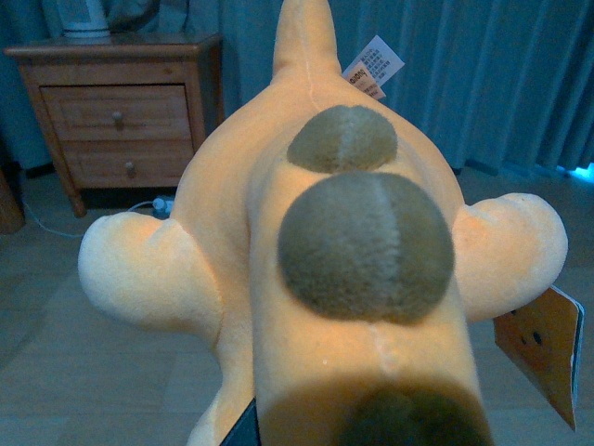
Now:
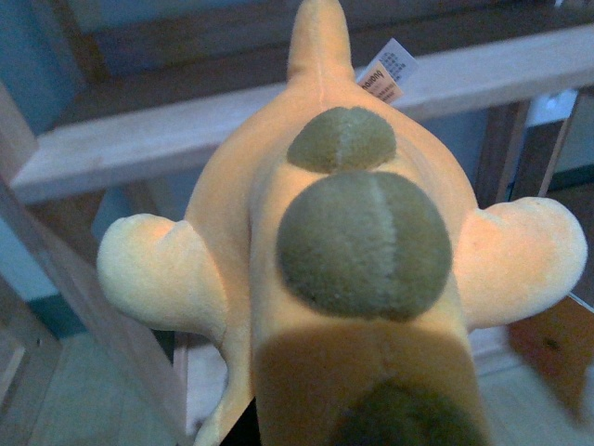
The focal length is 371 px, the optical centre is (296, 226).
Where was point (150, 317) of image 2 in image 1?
moved
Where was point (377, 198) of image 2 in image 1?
moved
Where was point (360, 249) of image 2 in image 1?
moved
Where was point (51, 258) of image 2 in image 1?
hidden
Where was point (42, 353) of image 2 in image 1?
hidden
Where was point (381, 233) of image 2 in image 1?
moved
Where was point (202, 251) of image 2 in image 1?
moved
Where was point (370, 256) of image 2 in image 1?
moved
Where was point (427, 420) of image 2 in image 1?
on the gripper
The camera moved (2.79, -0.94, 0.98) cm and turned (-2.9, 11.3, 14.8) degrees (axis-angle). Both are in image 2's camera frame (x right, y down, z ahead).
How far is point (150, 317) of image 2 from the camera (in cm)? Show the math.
In image 1: it moved, so can't triangulate
Depth ≈ 12.5 cm
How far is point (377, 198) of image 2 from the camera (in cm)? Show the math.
In image 1: it moved, so can't triangulate
Depth ≈ 5.5 cm
